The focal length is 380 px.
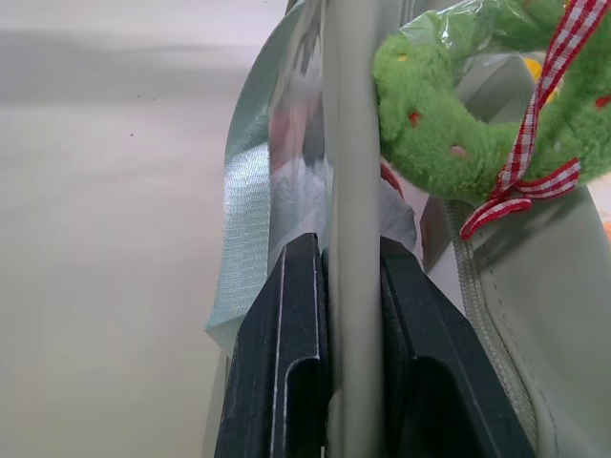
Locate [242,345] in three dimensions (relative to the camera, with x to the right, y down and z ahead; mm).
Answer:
(-9, 18, 58)

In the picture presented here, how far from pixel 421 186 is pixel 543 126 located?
0.028 metres

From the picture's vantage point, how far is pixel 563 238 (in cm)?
9.1

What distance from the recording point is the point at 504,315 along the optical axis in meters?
0.091

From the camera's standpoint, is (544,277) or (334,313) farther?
(544,277)

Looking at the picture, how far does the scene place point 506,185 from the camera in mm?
82

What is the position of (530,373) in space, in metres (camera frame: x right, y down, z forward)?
(0.050, 0.031, 0.080)

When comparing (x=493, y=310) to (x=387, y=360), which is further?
(x=493, y=310)

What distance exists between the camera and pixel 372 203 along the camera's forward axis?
7.2cm

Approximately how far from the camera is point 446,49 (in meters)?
0.086

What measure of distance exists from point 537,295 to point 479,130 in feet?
0.140

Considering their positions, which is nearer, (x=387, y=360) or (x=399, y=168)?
(x=387, y=360)

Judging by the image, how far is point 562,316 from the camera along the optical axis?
0.086 meters

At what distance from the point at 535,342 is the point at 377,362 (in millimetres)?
47

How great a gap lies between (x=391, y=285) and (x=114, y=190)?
22.4 centimetres

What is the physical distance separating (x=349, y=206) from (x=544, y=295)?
0.188 feet

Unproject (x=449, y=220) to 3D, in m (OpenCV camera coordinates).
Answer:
(0.040, -0.002, 0.101)

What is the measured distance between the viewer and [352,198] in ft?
0.232

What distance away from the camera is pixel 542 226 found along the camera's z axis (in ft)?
0.304

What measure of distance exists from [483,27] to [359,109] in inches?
1.58

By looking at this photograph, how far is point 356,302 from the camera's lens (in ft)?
0.212
